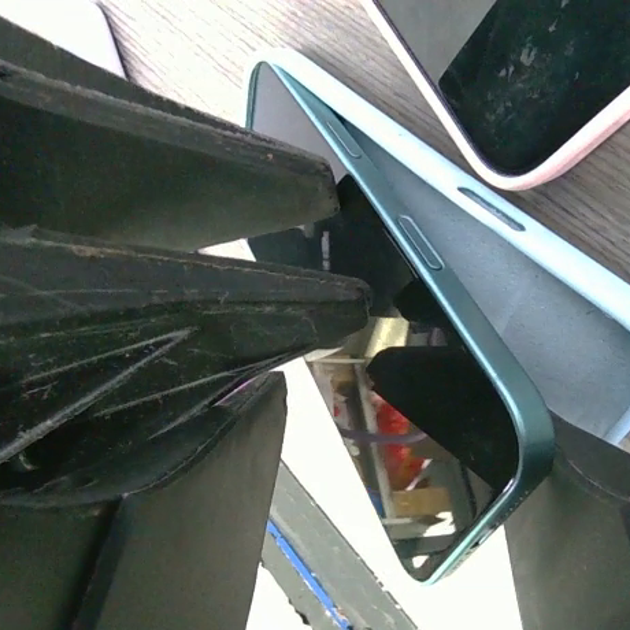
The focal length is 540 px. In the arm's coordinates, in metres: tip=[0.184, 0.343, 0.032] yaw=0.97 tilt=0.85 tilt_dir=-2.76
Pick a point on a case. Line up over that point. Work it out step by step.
Case: pixel (558, 315)
Where the gripper would land: (385, 392)
Offset right in the picture ≈ 0.040 m
Offset up in the picture ≈ 0.031 m
Picture right, in the arm's axes = (cos(yaw), sin(yaw)) = (cos(0.97), sin(0.97)) = (0.565, 0.825)
Picture up, in the arm's axes = (-sin(yaw), cos(yaw)) = (-0.825, 0.565)
Move = offset right × picture right + offset up × picture up = 0.040 × (0.565, 0.825) + 0.031 × (-0.825, 0.565) = (-0.003, 0.051) m
New position = tip + move = (0.184, 0.343) + (-0.003, 0.051) = (0.181, 0.394) m
Length of the move = √((-0.003)² + 0.051²) = 0.051 m
Already lined up (within 0.02 m)? 0.051 ≥ 0.02, so no
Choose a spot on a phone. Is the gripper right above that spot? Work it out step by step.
Phone: pixel (462, 411)
Where the gripper would land: (385, 392)
Offset right in the picture ≈ 0.037 m
Offset up in the picture ≈ 0.019 m (measured in the arm's xy plane; from this camera angle, the point appears below the landing spot)
Picture right, in the arm's axes = (cos(yaw), sin(yaw)) = (cos(0.97), sin(0.97)) = (0.565, 0.825)
Picture up, in the arm's axes = (-sin(yaw), cos(yaw)) = (-0.825, 0.565)
Move = offset right × picture right + offset up × picture up = 0.037 × (0.565, 0.825) + 0.019 × (-0.825, 0.565) = (0.005, 0.041) m
New position = tip + move = (0.184, 0.343) + (0.005, 0.041) = (0.189, 0.384) m
Length of the move = √(0.005² + 0.041²) = 0.041 m
Lined up (within 0.02 m)? 0.041 ≥ 0.02, so no
